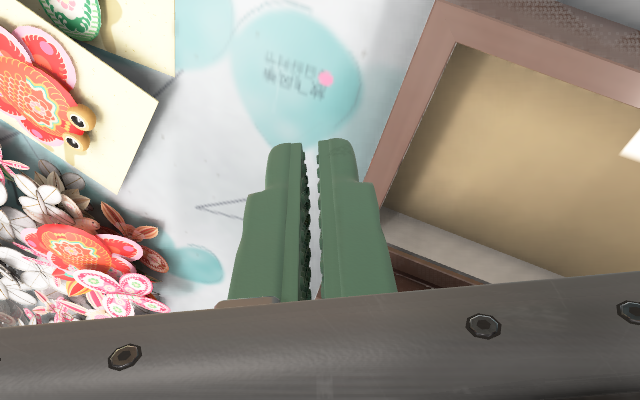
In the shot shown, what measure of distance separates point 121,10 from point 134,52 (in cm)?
2.9

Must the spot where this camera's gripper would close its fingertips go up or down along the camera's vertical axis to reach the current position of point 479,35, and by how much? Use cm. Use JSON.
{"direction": "up", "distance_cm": 6.0}

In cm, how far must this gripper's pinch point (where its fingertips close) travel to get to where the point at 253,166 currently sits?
22.2

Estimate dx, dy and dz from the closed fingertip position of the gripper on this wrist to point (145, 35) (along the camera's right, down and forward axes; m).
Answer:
(-0.110, -0.096, 0.163)

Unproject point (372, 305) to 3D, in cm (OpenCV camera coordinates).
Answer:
(0.8, 1.6, 7.6)

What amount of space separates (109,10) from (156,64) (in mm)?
42

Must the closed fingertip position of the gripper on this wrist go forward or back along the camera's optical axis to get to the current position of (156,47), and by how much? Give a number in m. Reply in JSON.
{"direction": "forward", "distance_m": 0.167}

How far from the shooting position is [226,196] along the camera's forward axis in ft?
1.357

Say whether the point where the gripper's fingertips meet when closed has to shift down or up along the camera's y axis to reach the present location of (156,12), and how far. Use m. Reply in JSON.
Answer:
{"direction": "up", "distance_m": 0.105}

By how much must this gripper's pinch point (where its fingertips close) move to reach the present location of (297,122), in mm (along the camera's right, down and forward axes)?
(-13, -41, 174)

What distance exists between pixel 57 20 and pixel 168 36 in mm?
79

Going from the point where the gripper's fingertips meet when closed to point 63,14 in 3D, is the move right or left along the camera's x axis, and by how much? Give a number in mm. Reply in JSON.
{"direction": "left", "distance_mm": 164}

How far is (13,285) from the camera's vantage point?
65.5cm

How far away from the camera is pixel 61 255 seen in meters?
0.490

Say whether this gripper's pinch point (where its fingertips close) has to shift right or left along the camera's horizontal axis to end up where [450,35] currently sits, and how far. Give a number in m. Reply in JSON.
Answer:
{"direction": "right", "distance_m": 0.059}

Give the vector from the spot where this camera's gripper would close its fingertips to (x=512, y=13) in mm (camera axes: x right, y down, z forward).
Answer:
(85, -70, 55)

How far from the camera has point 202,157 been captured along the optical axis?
1.281 feet

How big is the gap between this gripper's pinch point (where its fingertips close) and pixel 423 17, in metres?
0.142

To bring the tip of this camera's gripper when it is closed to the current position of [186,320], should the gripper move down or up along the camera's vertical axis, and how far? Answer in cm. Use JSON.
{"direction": "down", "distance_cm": 2.8}

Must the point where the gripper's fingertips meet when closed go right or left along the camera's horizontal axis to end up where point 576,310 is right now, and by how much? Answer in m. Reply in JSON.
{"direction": "right", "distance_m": 0.038}
